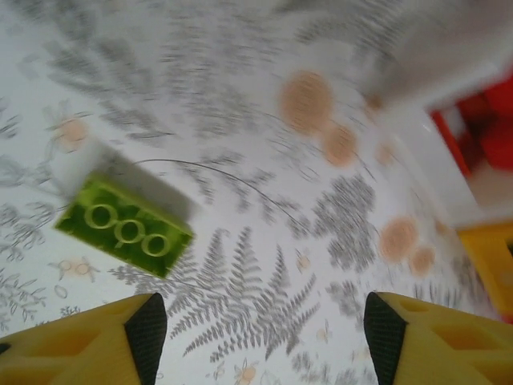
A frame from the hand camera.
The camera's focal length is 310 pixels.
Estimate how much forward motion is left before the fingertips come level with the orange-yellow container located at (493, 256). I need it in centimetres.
14.2 centimetres

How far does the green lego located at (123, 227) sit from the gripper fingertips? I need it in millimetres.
104 millimetres

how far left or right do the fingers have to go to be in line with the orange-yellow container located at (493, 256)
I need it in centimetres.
19.4 centimetres to the right

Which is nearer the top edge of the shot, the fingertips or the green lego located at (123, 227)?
the green lego located at (123, 227)

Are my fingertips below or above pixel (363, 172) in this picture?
below

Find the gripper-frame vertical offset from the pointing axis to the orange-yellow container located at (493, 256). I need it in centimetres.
8.9 centimetres down

